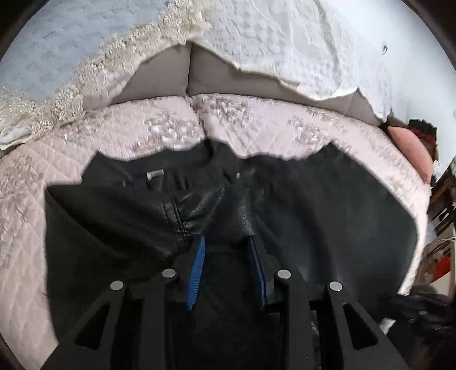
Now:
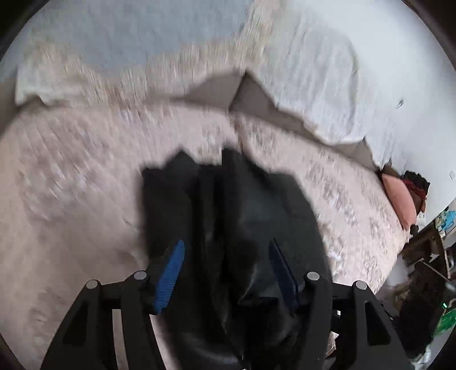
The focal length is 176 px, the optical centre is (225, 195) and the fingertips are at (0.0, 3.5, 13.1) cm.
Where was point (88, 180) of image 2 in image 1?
[22, 216]
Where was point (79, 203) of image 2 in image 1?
[16, 242]
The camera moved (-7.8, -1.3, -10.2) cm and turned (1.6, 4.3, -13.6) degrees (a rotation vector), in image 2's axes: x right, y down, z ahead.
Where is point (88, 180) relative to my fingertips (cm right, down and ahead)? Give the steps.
In image 1: (22, 216)
Lens distortion: too large to triangulate
Depth by eye ≈ 18.4 cm
Right of the camera ≈ -18.7 cm
Down from the camera ≈ -2.0 cm
From the fingertips = (right, down, depth) - fingertips = (-18.7, -2.0, 18.4) - (0.0, 3.5, 13.1) = (-18.7, -5.5, 5.3) cm
Between the fingers? no
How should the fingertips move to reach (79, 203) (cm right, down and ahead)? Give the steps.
In image 1: (16, 242)
Lens distortion: too large to triangulate
Depth by eye ≈ 16.1 cm
Right of the camera ≈ -18.1 cm
Down from the camera ≈ 1.0 cm
From the fingertips = (right, down, depth) - fingertips = (-18.1, 1.0, 16.1) - (0.0, 3.5, 13.1) = (-18.1, -2.5, 3.0) cm
Between the fingers? no
